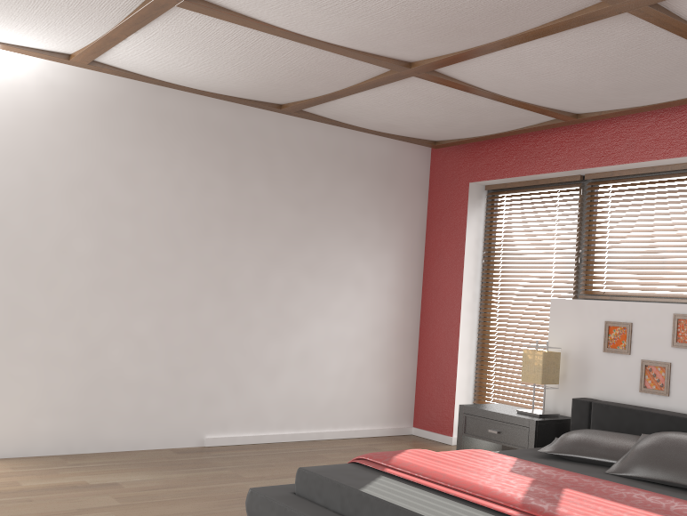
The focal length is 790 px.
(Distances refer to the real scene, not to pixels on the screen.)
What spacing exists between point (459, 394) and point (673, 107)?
270 cm

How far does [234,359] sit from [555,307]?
2.30 meters

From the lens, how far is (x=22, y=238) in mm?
4891

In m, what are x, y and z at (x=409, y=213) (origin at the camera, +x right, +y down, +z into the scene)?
(0.55, -0.37, 6.60)

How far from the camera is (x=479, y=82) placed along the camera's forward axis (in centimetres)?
446

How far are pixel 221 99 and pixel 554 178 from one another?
2454mm

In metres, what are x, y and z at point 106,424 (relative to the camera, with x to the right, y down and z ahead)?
(-1.54, 1.09, 5.16)

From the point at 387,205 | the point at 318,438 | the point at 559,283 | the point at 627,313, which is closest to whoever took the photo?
the point at 627,313

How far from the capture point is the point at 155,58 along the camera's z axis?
4.43 metres

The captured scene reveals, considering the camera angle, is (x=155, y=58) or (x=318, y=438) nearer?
(x=155, y=58)

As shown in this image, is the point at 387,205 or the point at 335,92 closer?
the point at 335,92

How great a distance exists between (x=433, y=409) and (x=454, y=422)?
0.26m

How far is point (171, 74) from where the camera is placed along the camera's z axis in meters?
4.73

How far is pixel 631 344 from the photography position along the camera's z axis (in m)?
4.82

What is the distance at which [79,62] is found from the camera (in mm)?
4700

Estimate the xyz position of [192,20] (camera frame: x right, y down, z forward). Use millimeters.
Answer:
(-721, -1133, 3863)

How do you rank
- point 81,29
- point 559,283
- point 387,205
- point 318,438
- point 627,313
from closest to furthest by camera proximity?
point 81,29, point 627,313, point 559,283, point 318,438, point 387,205

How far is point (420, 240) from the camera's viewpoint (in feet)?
21.9

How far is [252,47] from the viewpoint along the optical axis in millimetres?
4110

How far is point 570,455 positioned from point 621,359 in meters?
1.03

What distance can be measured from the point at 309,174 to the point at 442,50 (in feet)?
7.39

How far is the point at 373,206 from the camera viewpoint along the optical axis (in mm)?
6396

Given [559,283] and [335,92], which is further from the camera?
[559,283]
